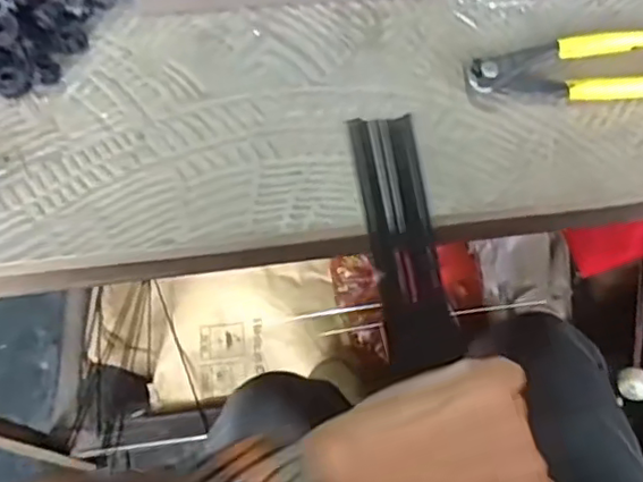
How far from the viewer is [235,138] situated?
41.2 centimetres

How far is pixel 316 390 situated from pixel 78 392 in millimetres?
685

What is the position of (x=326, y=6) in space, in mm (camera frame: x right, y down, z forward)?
(5, -159, 456)

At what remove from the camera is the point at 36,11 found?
0.44m

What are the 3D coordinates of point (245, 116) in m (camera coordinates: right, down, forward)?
(-0.044, -0.077, 0.421)

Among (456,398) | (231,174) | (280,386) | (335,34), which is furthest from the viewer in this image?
(280,386)

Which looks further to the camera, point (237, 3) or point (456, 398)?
point (237, 3)

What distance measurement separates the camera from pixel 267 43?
446mm

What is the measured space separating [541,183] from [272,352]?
29.98 inches

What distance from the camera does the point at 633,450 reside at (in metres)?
0.50

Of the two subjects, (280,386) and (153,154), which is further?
(280,386)

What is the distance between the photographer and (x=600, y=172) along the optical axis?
37.8 cm

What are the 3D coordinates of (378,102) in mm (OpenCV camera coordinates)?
(36, -86, 414)

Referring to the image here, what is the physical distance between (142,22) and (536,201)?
0.920ft

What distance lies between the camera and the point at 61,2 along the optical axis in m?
0.45

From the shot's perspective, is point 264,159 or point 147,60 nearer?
point 264,159

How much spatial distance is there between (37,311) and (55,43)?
0.95m

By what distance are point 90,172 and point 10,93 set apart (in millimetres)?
79

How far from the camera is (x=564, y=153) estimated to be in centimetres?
38.8

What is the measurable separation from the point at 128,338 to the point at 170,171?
2.685 ft

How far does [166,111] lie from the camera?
42.8 centimetres

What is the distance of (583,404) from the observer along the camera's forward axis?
1.657ft

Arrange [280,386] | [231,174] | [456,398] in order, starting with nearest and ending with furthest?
[456,398], [231,174], [280,386]
